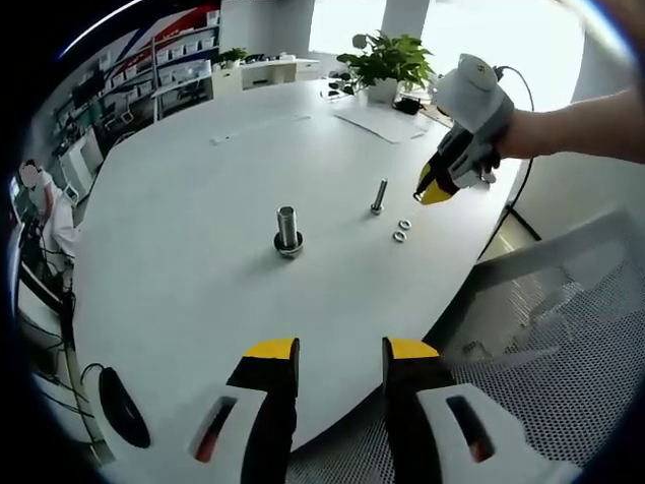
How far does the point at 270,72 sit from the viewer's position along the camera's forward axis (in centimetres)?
283.8

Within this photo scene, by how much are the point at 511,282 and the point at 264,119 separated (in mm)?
722

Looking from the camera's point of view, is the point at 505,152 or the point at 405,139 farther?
the point at 405,139

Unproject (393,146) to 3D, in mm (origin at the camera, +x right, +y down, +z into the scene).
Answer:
(177, -243, 488)

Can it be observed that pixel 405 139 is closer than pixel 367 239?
No

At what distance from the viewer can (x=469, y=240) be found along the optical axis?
1.010ft

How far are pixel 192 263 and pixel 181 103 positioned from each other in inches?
178.90

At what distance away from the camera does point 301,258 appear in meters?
0.270

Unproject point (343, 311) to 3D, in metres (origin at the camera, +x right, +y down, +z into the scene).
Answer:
(0.023, 0.077, 0.230)

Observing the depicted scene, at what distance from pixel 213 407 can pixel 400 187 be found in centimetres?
40.8

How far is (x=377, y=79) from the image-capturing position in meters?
0.659

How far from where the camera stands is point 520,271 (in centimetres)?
22.6

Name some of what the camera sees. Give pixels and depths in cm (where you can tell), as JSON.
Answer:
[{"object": "mesh chair", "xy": [547, 302]}, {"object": "loose washers", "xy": [400, 237], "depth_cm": 30.1}, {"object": "slim stud", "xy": [378, 201], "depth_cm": 30.9}, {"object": "black mouse", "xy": [122, 406]}, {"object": "thick bolt", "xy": [286, 229], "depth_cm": 23.4}, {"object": "potted plant", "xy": [384, 55]}]

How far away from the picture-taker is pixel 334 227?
305 mm

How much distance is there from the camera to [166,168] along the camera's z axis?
40.0 centimetres

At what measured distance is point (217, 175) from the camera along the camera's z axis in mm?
375

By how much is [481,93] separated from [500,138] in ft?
0.192

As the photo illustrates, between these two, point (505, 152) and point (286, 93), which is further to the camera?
point (286, 93)
